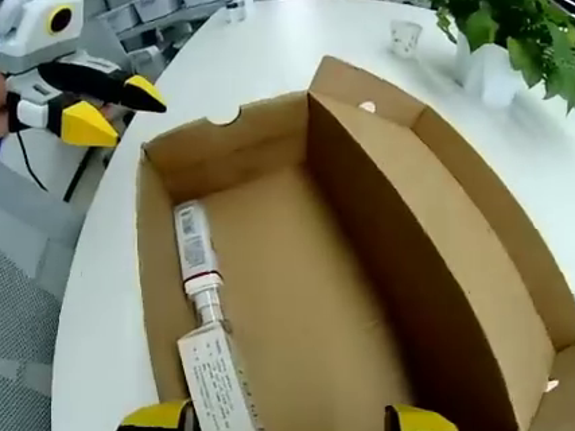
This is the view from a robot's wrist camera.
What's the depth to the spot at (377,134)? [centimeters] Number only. 22.7
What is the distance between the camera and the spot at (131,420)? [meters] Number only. 0.069
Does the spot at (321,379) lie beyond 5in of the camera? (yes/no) Yes
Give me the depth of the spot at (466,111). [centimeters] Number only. 39.3
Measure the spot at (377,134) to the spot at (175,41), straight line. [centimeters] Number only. 248.4
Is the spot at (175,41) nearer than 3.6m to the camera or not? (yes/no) Yes
